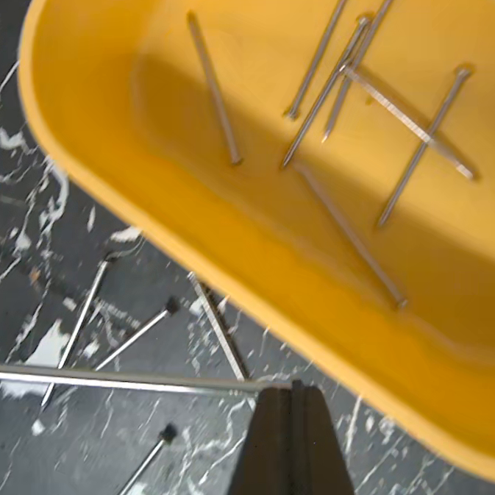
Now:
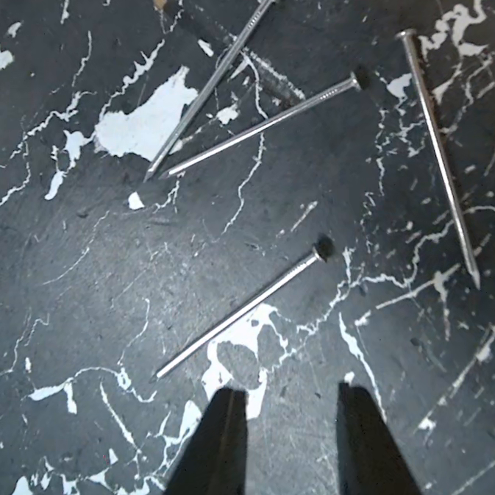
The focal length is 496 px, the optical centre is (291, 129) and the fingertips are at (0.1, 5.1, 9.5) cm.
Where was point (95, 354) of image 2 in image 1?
out of view
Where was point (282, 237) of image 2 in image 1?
[142, 431]
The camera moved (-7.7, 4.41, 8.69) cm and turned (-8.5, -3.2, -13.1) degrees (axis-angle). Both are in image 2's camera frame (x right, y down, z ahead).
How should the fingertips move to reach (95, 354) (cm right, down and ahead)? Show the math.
In image 1: out of view, so can't triangulate
Depth: about 17.6 cm
Right of the camera: about -6.9 cm
Down from the camera: about 7.4 cm
Offset = (right, down, depth) - fingertips = (-6.9, 7.4, 17.6) - (0.1, 5.1, 9.5) = (-7.0, 2.3, 8.1) cm
Between the fingers? no
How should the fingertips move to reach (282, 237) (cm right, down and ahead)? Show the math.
In image 1: (142, 431)
Lens distortion: small
With the camera's turn undone = (142, 431) rotated by (8.5, 3.2, 13.1) degrees = (130, 300)
Parallax in x = 130 - 282 = -152 px
Pixels from centre = 130 - 291 = -161 px
Depth = (focal length * move right - pixels from centre * move ahead) / parallax = (496 * (-7.7) - (-161) * 8.69) / (-152) = (-3819.2 - (-1399.09)) / (-152) = -2420.11 / (-152) = 15.9 cm
Right of the camera: about -0.3 cm
Down from the camera: about 3.2 cm
Offset = (right, down, depth) - fingertips = (-0.3, 3.2, 15.9) - (0.1, 5.1, 9.5) = (-0.4, -1.9, 6.4) cm
Between the fingers? no
